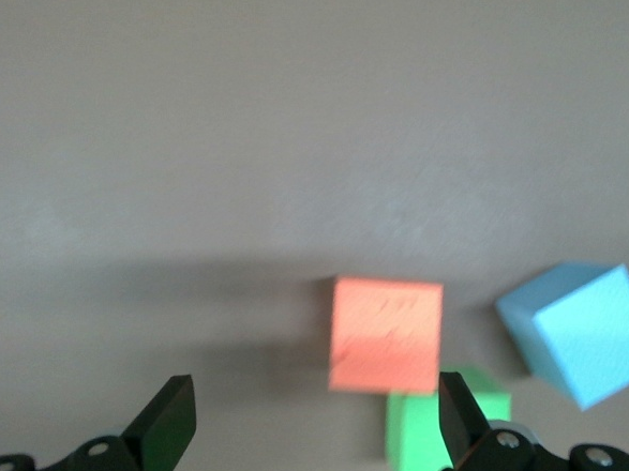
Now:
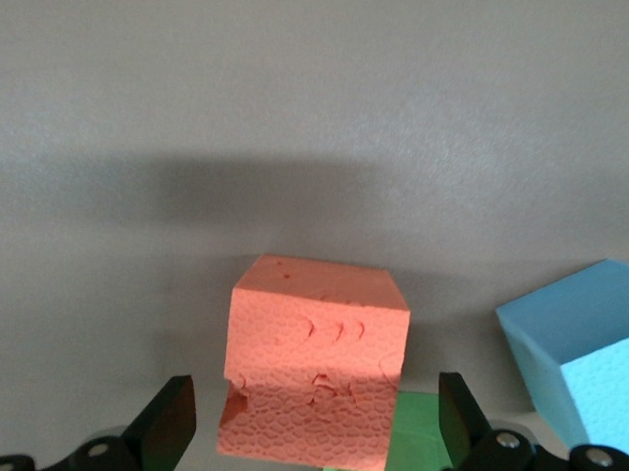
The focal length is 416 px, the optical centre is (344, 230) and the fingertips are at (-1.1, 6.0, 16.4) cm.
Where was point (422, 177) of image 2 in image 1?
[435, 218]
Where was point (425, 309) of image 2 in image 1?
[446, 306]
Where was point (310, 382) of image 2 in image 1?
[384, 335]
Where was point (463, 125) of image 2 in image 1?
[458, 183]
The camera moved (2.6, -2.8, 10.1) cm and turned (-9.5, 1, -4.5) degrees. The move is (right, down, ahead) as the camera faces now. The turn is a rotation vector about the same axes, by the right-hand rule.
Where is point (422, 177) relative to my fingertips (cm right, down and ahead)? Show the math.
Same point in image 1: (435, 218)
Lens distortion: small, but there's too little parallax to triangulate reliably
Estimated depth ≈ 18.5 cm
Right of the camera = (x − centre x) × depth / focal length = (422 − 344) × 18.5 / 416 = 3.5 cm
Down from the camera = (y − centre y) × depth / focal length = (177 − 230) × 18.5 / 416 = -2.4 cm
Offset = (right, down, depth) − fingertips = (3.5, -2.4, 18.5) − (-1.1, 6.0, 16.4) = (4.6, -8.4, 2.1) cm
Between the fingers? no
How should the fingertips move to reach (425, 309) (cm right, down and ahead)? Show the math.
Same point in image 1: (446, 306)
Lens distortion: small
With the camera's turn undone = (446, 306) rotated by (9.5, -1, 4.5) degrees = (433, 243)
Disparity in y = 243 − 309 = -66 px
Pixels from centre = 243 − 230 = 13 px
Depth = (focal length × move down − pixels from centre × move ahead) / disparity = (416 × (-2.8) − 13 × 10.1) / (-66) = (-1164.8 − 131.3) / (-66) = -1296.1 / (-66) = 19.6 cm
Right of the camera = (x − centre x) × depth / focal length = (425 − 344) × 19.6 / 416 = 3.8 cm
Down from the camera = (y − centre y) × depth / focal length = (309 − 230) × 19.6 / 416 = 3.7 cm
Offset = (right, down, depth) − fingertips = (3.8, 3.7, 19.6) − (-1.1, 6.0, 16.4) = (4.9, -2.3, 3.2) cm
Between the fingers? no
